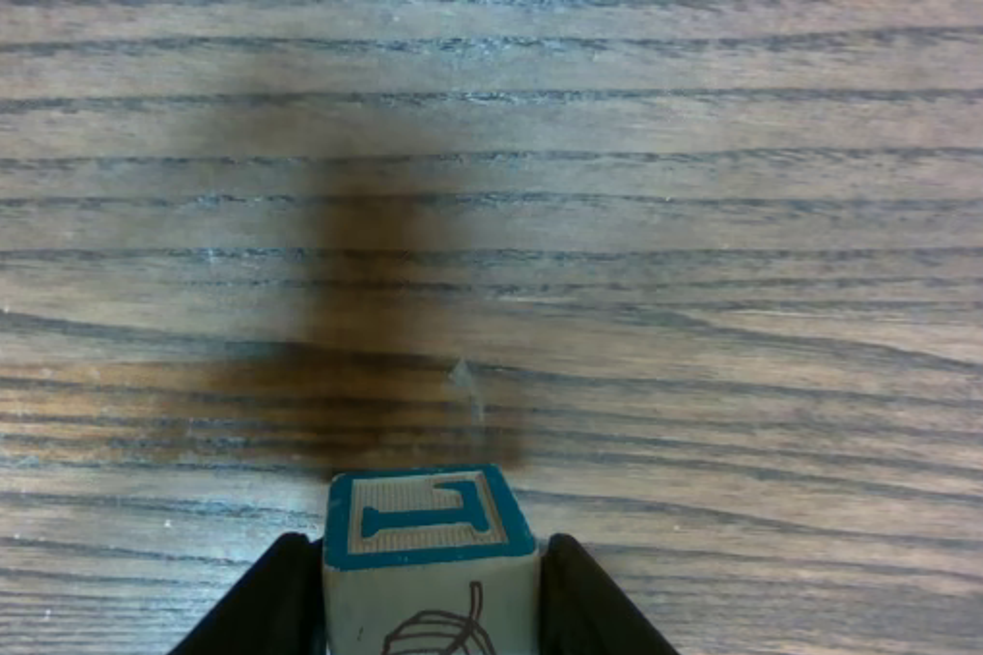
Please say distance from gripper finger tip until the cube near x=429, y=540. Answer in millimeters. About 13 mm.
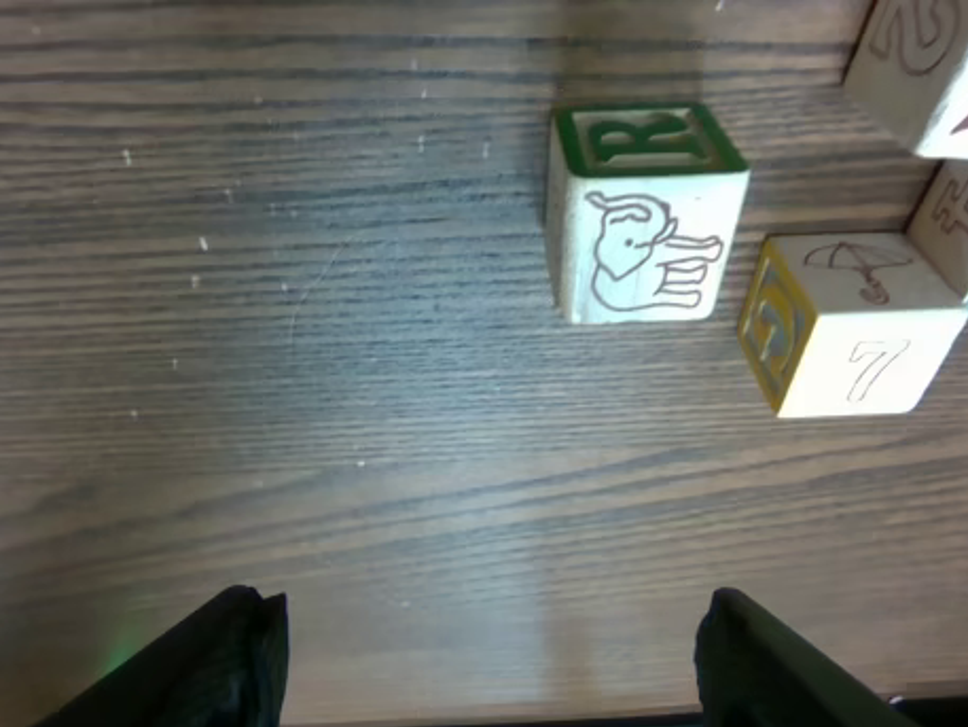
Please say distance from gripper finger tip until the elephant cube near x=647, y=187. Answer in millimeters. About 74 mm.
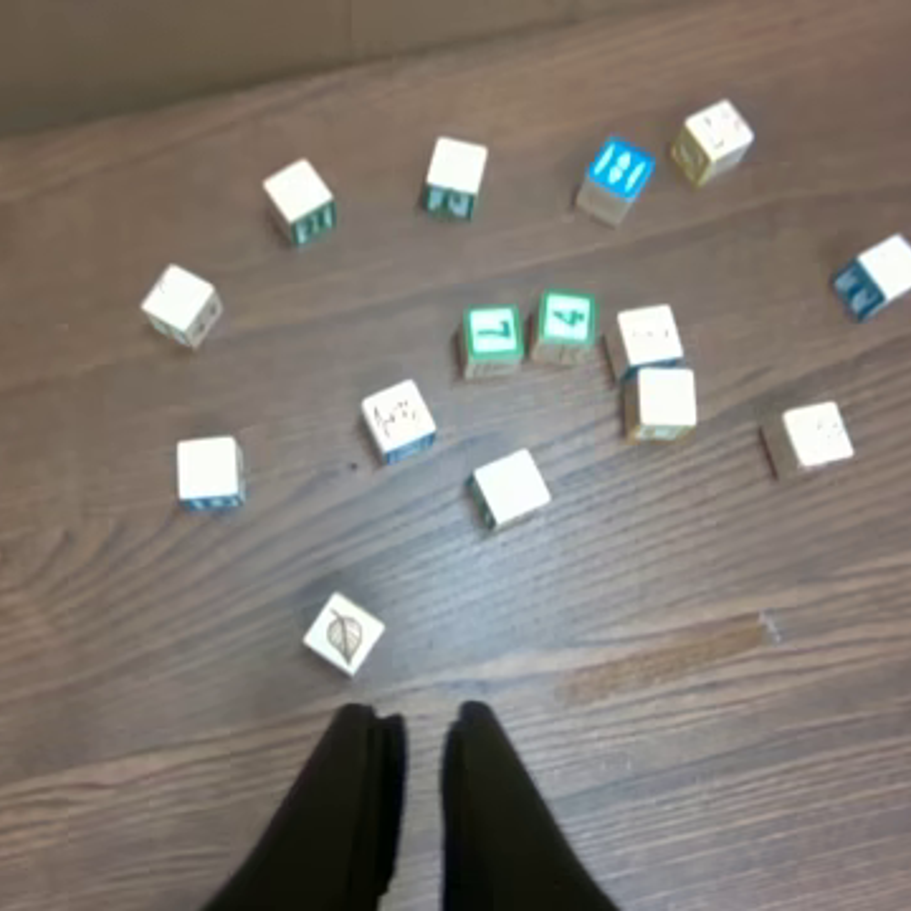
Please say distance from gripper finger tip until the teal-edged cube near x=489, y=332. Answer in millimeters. About 366 mm.
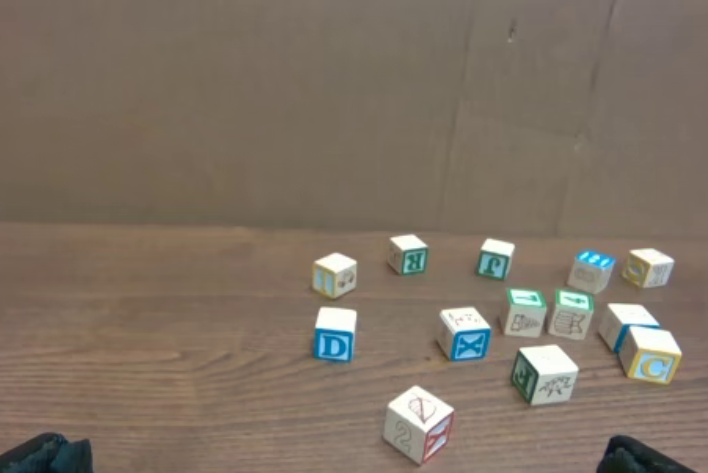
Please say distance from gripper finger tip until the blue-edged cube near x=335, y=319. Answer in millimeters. About 304 mm.
